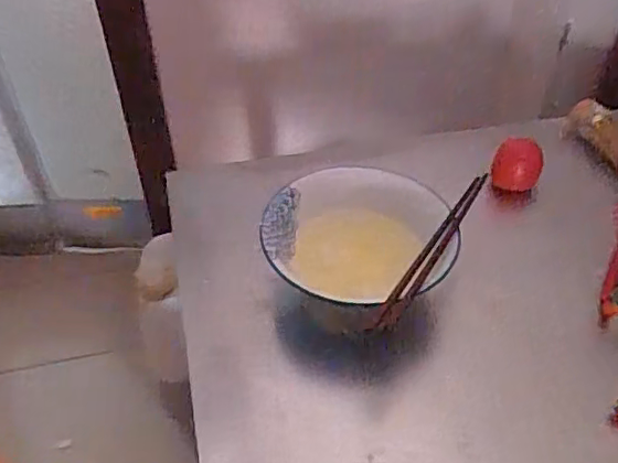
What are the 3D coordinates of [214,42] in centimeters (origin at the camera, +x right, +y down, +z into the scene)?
(-15.5, -31.2, 106.3)

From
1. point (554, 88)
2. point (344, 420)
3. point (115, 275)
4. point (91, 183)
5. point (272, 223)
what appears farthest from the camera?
point (91, 183)

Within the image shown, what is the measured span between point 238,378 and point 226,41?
657 mm

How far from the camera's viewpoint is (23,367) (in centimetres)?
140.6

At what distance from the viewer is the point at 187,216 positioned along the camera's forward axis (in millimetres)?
1132

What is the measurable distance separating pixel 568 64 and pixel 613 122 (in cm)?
29.1

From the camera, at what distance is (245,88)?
1.171 m

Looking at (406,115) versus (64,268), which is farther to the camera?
(64,268)

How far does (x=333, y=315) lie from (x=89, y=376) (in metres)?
0.920

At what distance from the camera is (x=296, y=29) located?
3.416ft

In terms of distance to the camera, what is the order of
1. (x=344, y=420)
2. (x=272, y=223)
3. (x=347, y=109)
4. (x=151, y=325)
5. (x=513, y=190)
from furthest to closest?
(x=151, y=325) > (x=347, y=109) > (x=513, y=190) > (x=272, y=223) > (x=344, y=420)

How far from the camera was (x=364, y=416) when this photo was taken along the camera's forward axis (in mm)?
561

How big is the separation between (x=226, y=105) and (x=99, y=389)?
2.112ft

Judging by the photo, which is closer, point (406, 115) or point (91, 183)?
point (406, 115)

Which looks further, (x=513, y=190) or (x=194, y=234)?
(x=194, y=234)

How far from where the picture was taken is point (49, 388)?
1370 millimetres

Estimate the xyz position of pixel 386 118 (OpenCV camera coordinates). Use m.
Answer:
(0.152, -0.220, 1.246)

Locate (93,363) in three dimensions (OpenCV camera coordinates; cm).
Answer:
(-45.8, 28.0, 138.0)

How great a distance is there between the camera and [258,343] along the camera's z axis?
1.997 ft

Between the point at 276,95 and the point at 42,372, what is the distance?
2.569ft

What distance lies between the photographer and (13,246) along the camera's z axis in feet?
5.084

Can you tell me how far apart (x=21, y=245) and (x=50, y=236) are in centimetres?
6.8

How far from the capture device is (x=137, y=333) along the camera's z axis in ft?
4.542
